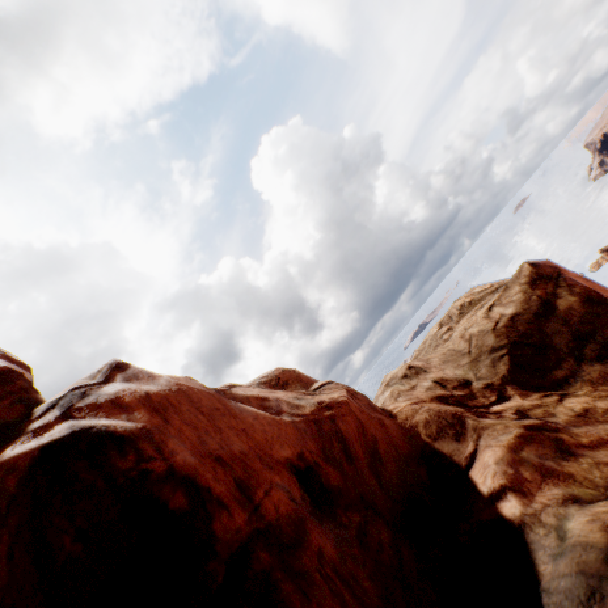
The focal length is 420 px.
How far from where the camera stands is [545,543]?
483cm

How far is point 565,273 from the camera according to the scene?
11.9 meters

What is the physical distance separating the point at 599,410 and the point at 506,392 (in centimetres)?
228

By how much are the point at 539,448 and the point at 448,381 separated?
199 inches

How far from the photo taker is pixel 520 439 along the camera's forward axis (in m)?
6.94

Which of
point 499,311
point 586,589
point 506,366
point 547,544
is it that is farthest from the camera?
point 499,311

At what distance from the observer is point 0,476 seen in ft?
13.4

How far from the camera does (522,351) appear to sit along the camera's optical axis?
10704mm

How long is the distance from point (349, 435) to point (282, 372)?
596cm

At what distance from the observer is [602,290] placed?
1185 cm

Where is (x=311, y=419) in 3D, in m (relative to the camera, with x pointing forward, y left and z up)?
(7.80, -0.15, -2.23)

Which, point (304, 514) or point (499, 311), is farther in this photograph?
point (499, 311)

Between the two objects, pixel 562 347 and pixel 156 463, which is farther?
pixel 562 347

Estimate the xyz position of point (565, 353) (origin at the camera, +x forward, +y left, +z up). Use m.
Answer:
(9.95, -6.44, -1.24)

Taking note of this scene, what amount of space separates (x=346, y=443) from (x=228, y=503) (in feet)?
10.3

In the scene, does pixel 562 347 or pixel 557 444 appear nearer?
pixel 557 444

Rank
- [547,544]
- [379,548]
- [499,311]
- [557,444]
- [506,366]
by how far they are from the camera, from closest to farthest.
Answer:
[547,544] < [379,548] < [557,444] < [506,366] < [499,311]

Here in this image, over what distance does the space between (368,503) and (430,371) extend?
7.48 metres

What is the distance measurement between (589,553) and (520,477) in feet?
6.69

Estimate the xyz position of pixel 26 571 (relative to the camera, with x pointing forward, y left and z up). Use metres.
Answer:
(3.53, 2.38, -2.32)

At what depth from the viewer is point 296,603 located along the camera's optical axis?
4.04 meters

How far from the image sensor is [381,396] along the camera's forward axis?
1397 cm

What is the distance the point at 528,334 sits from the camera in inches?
428
